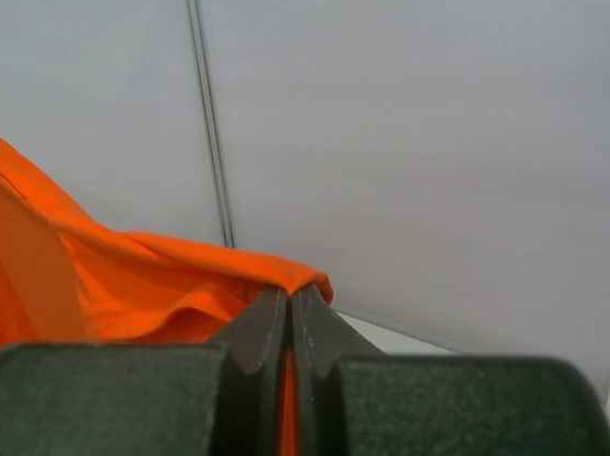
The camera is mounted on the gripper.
farther object (the spot at (386, 370) | the spot at (338, 220)) - the spot at (338, 220)
the spot at (145, 180) distance from lens - 103.1 centimeters
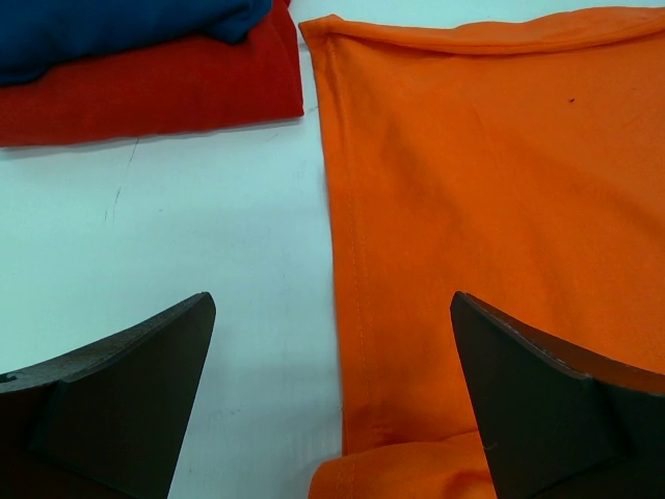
farther object (the spot at (459, 327) | the spot at (179, 416)) - the spot at (459, 327)
the spot at (650, 104) distance from lens - 25.3 centimeters
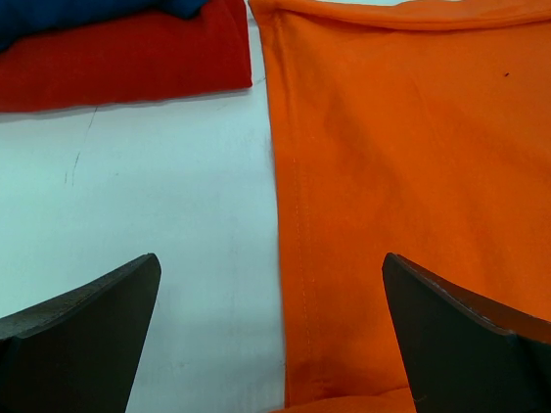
farther object (the spot at (379, 117) | the spot at (253, 270)) - the spot at (379, 117)
the spot at (286, 268) distance from lens - 20.7 centimeters
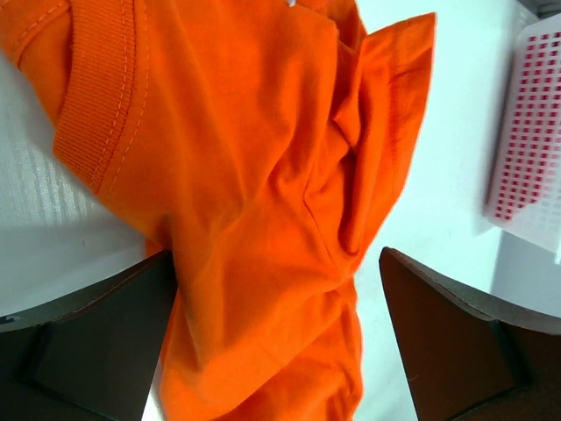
farther object (the spot at (501, 49) | the spot at (125, 17)) - the spot at (501, 49)
the spot at (284, 359) distance from lens - 19.9 centimeters
